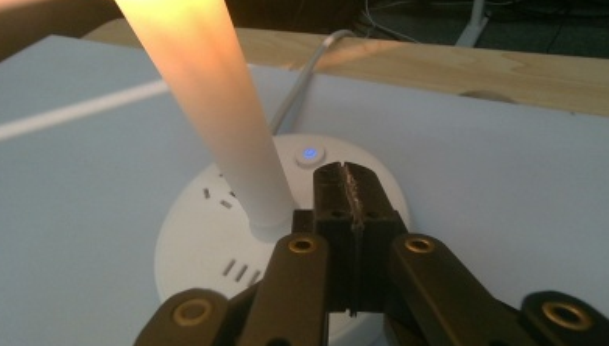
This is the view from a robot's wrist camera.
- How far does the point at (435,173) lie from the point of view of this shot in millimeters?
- 191 mm.
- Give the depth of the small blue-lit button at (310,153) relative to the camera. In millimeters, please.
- 174 mm.
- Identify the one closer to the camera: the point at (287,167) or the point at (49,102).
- The point at (287,167).
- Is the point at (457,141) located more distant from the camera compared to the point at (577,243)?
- Yes.
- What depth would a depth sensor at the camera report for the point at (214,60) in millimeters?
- 86 mm.
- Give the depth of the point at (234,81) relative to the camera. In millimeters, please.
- 93 mm.
